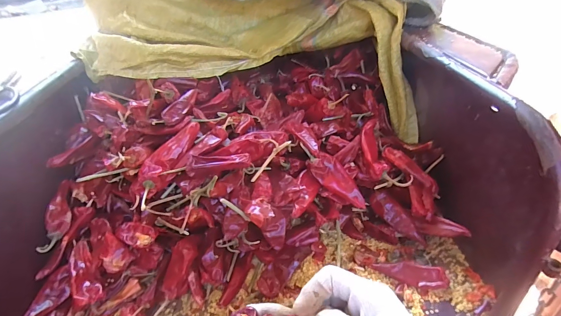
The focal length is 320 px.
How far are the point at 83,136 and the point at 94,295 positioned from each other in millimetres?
237

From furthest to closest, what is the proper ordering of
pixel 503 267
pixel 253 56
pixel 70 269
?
pixel 253 56, pixel 70 269, pixel 503 267

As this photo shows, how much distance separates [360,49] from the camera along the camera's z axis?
0.595 m

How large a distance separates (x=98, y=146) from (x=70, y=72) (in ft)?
0.400

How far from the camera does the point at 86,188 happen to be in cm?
47.0

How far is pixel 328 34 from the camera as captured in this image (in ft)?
1.793

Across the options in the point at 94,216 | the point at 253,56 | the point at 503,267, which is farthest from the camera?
the point at 253,56

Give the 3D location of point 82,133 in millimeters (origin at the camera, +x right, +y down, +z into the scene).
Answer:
(-303, -38, 495)

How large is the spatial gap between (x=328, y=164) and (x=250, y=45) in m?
0.261

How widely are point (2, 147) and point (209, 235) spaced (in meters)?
0.257

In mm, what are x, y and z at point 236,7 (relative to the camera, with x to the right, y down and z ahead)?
(-78, -267, 574)

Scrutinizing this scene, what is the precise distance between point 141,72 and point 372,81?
0.386m

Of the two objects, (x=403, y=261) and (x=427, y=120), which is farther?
(x=427, y=120)

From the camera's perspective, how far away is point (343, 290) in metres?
0.264

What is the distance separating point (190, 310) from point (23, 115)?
311 millimetres

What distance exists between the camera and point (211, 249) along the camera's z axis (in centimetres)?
41.2

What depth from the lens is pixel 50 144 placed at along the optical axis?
46.3 centimetres

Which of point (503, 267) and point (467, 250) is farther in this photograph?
point (467, 250)

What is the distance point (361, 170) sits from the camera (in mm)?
451

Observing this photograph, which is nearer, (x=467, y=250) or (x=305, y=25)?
(x=467, y=250)

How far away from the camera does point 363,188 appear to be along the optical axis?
0.462 m

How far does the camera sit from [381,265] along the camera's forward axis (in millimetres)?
411

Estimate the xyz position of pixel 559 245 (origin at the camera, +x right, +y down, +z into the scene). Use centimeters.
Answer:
(23.5, 7.4, 27.3)
